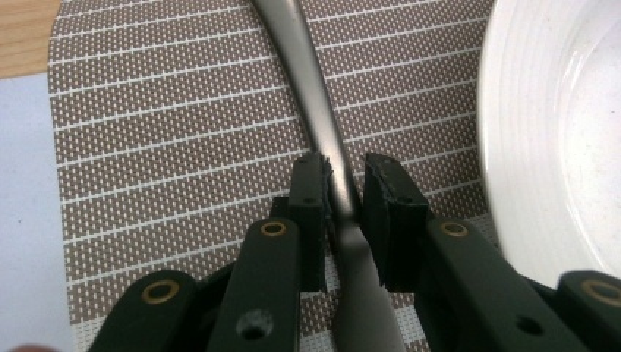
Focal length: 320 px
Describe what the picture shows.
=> Two black gripper jaws are positioned on either side of a shiny grey metal utensil lying on a brown and white striped mat, with part of a white dish to the right.
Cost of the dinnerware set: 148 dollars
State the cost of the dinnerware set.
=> The dinnerware set costs 148 dollars.
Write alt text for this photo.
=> A black gripper closes around a grey metal utensil on a striped woven placemat beside a white plate.
need distance the placemat at (167, 147) to the point at (322, 132)
No need to be exact.
=> Roughly 2 inches.
Which is closer to the camera if you compare the point at (322, 132) and point (287, 228)?
=> Going with point (287, 228).
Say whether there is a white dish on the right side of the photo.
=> Yes, there is.
